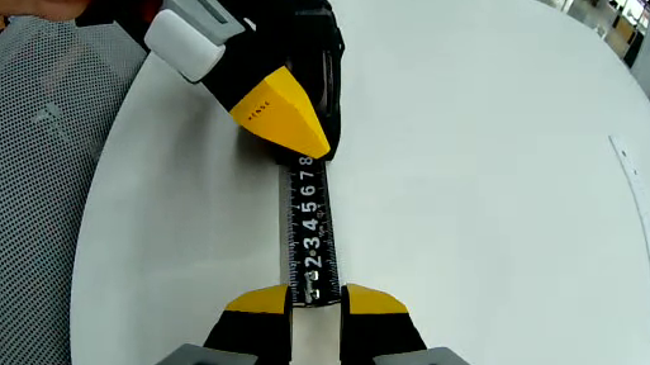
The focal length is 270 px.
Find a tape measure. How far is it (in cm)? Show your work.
Position in the image: (309, 230)
Edge pixels: (287, 232), (333, 229)
Apparent size = √((333 − 287)² + (232 − 229)²) = 46 px
True size ≈ 2.2 cm
Depth = focal length × true size / apparent size = 270 × 2.2 / 46 = 12.9 cm
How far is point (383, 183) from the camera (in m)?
0.17
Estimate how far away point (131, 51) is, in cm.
25.0
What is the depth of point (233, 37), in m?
0.11
